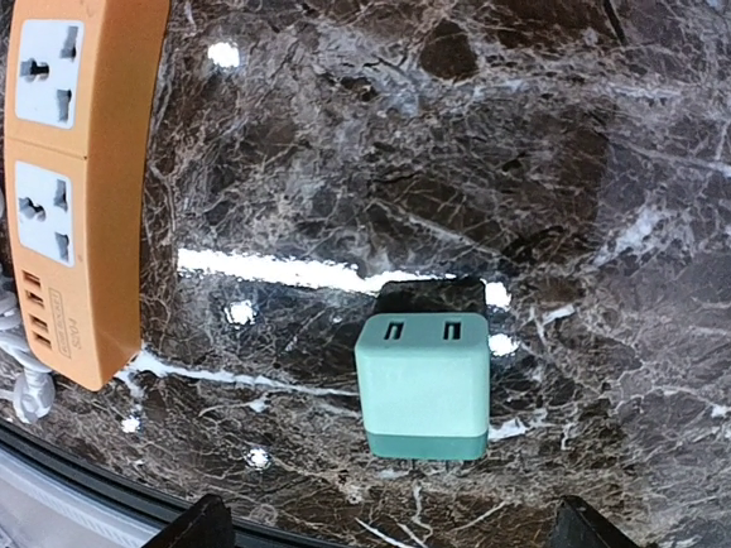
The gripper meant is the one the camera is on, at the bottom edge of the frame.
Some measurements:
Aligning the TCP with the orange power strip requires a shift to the left.
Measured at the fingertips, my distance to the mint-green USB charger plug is 47 millimeters.
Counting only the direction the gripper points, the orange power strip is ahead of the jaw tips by 48 millimeters.
